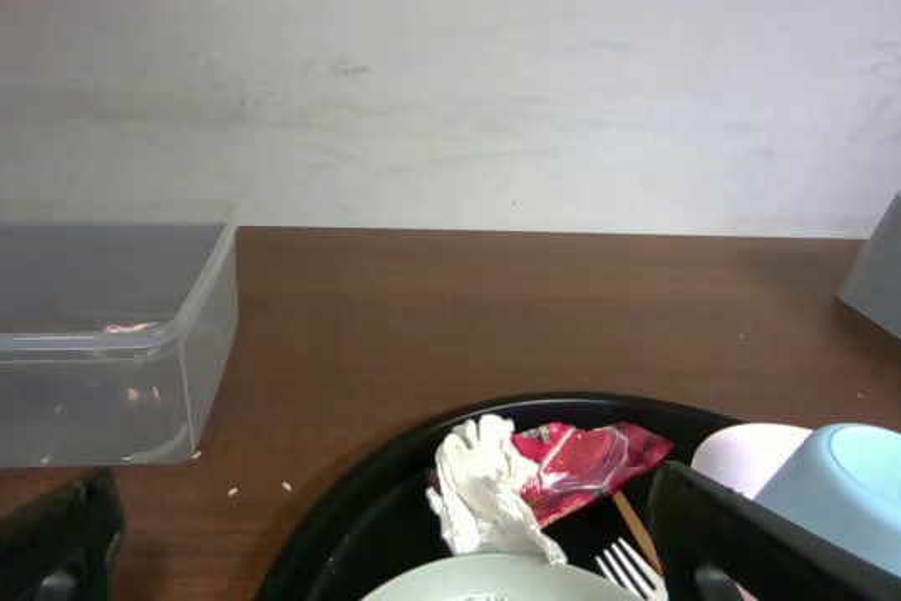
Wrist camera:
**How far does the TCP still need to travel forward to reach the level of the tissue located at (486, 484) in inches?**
around 5.3 inches

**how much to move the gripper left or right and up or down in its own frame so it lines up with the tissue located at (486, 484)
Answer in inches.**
right 1.9 inches and down 5.2 inches

